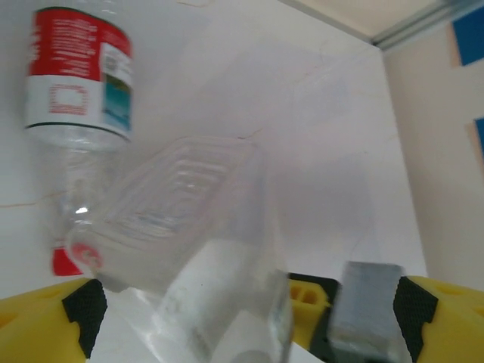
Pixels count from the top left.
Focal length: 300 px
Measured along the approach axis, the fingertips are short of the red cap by 3.4 inches.
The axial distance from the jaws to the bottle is 5.7 inches.
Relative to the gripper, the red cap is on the left.
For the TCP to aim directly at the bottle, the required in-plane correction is 4.7 inches left and 1.7 inches up.
